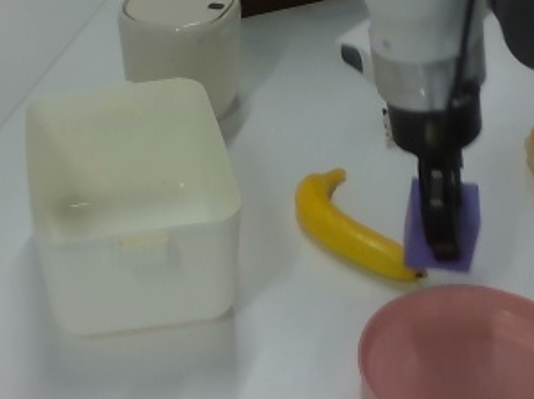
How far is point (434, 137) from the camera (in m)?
0.89
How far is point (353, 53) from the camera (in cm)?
91.7
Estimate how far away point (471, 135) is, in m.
0.90
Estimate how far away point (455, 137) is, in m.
0.89
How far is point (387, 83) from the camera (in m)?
0.87
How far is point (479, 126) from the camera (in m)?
0.90
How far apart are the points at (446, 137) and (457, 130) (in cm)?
1.0
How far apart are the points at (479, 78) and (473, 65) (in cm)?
1.7
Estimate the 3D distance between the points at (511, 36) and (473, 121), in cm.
14.8
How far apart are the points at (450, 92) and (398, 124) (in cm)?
6.2
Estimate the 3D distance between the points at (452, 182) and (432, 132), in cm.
6.8
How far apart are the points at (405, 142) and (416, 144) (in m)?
0.01
